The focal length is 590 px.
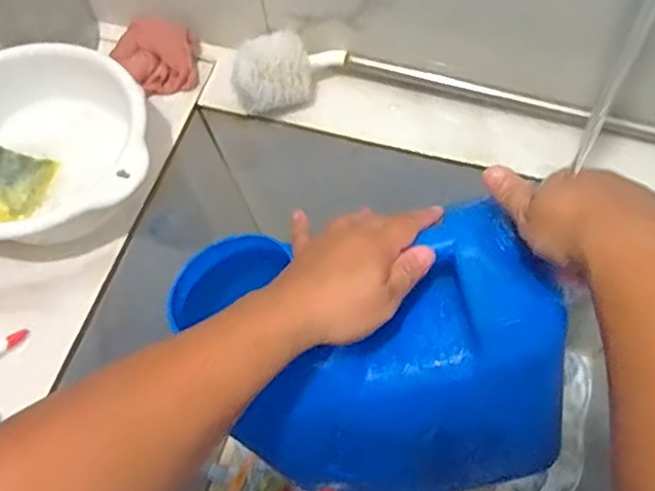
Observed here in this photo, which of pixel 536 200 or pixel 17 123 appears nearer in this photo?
pixel 536 200

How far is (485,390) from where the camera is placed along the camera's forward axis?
48.8cm

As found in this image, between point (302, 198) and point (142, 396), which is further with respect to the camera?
point (302, 198)

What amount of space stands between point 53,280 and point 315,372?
0.275m

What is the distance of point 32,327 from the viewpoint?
0.551 m

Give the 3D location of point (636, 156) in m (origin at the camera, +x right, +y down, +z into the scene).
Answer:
(0.319, -0.092, 0.587)

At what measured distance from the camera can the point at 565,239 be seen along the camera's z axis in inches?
14.54

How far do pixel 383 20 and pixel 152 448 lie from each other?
0.454 meters

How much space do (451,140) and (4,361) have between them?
0.471m

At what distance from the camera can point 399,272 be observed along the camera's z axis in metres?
0.443

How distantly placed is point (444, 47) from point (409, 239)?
0.765 feet

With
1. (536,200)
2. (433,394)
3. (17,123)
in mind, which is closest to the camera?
(536,200)

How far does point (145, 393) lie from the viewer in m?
0.322

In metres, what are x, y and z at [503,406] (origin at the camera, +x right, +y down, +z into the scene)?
(0.154, 0.141, 0.501)

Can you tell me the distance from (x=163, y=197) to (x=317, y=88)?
0.651ft

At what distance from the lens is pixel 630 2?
48.5cm

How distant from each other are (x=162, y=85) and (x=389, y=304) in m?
0.393

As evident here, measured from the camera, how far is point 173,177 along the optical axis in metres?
0.647

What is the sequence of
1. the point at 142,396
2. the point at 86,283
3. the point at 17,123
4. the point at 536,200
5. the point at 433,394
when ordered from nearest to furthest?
1. the point at 142,396
2. the point at 536,200
3. the point at 433,394
4. the point at 86,283
5. the point at 17,123

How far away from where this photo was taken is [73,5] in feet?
2.208

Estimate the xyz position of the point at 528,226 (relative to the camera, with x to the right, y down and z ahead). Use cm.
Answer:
(14.1, -1.3, 40.6)

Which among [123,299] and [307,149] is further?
[307,149]

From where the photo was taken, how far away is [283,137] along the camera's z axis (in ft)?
2.183
